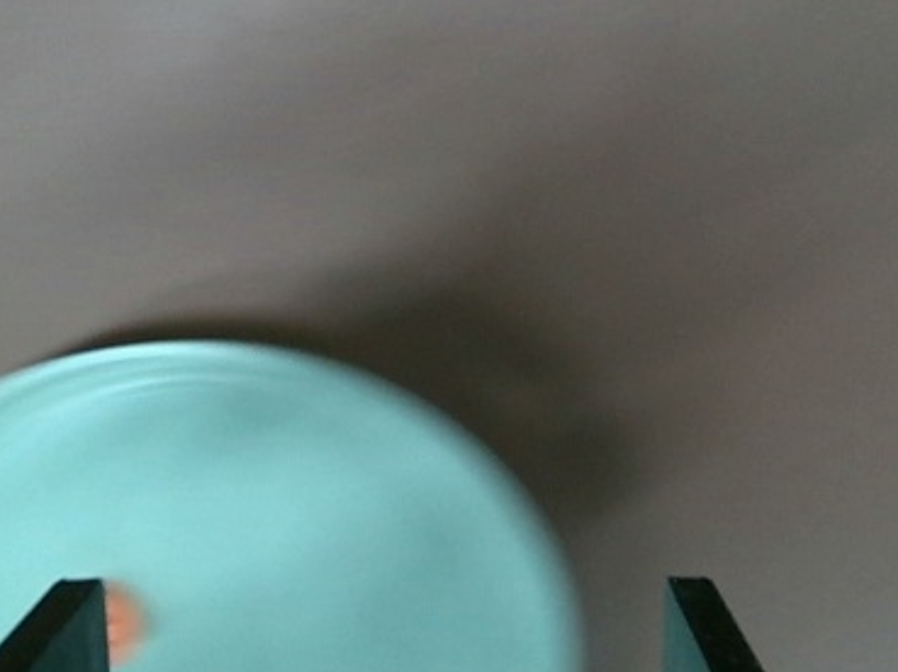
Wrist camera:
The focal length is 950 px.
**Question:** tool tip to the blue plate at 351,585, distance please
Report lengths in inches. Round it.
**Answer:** approximately 4 inches

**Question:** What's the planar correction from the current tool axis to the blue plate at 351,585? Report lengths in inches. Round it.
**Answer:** 1 inch left / 2 inches down

